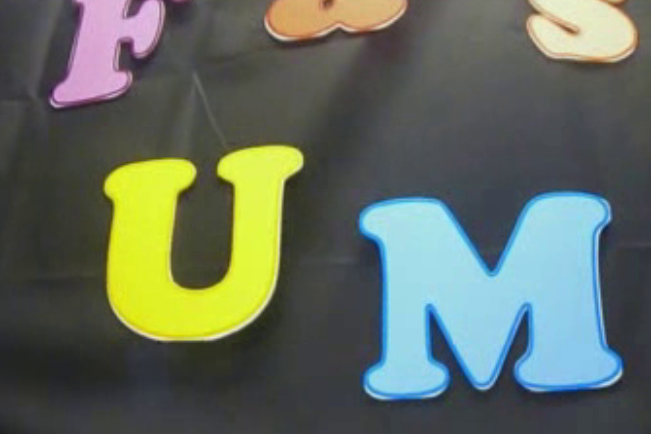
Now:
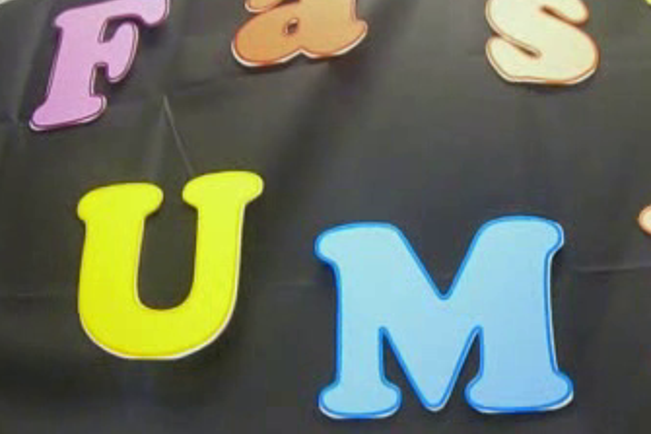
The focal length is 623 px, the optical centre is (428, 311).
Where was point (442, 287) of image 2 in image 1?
[489, 263]
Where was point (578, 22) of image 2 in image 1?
[616, 1]
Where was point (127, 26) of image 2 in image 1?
[152, 1]
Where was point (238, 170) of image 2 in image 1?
[276, 144]
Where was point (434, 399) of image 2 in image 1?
[483, 378]
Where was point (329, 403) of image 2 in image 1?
[374, 384]
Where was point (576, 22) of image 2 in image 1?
[614, 1]
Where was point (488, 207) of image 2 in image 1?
[534, 183]
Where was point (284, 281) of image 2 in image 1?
[327, 258]
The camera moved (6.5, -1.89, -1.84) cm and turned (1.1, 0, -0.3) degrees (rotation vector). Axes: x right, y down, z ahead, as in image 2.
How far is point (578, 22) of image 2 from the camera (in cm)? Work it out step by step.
Same point in image 1: (616, 1)
Lens distortion: too large to triangulate
Estimated depth ≈ 90.6 cm
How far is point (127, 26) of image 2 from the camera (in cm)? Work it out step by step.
Same point in image 1: (152, 1)
Lens distortion: too large to triangulate
Estimated depth ≈ 95.1 cm
